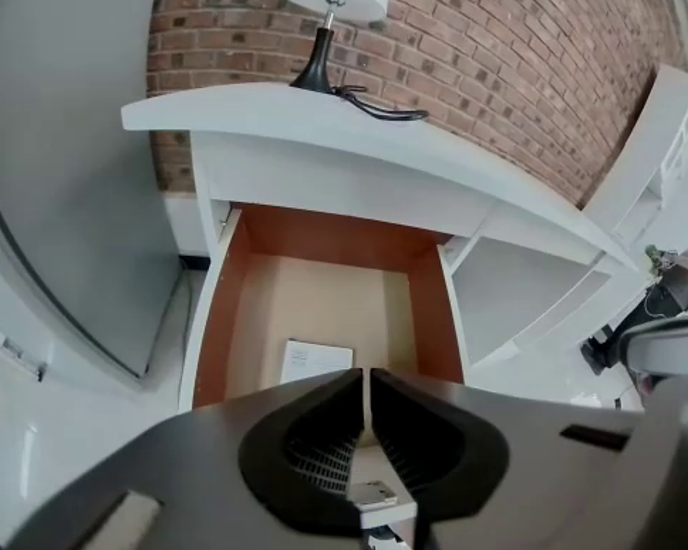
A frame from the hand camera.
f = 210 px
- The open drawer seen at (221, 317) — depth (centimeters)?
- 22.8 centimeters.
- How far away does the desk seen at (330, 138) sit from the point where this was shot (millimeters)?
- Roughly 106 millimeters.
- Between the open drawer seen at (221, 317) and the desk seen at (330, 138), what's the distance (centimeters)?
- Roughly 21.8 centimeters in a straight line.
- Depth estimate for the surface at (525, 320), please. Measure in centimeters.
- I'd say 58.8 centimeters.
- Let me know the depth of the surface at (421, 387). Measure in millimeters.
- The depth is 79 millimeters.
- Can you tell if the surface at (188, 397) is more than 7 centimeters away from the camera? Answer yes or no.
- yes
